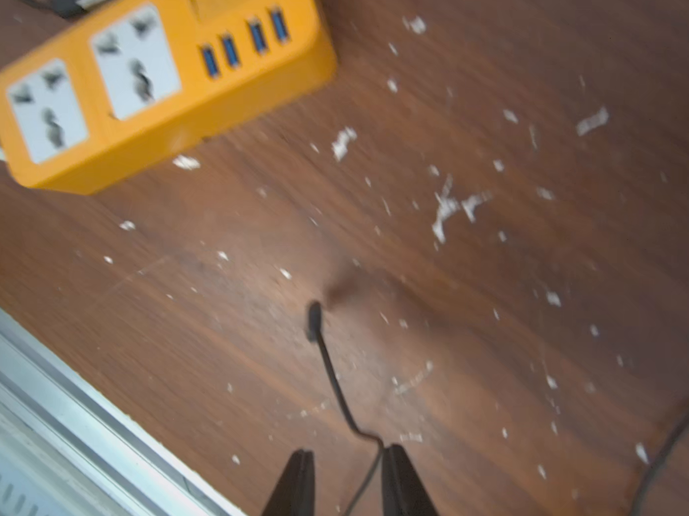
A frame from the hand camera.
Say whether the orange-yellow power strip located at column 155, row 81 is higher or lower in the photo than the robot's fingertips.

higher

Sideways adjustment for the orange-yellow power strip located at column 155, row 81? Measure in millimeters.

left: 75 millimeters

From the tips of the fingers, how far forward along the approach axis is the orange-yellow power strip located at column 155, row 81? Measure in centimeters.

9.6 centimeters

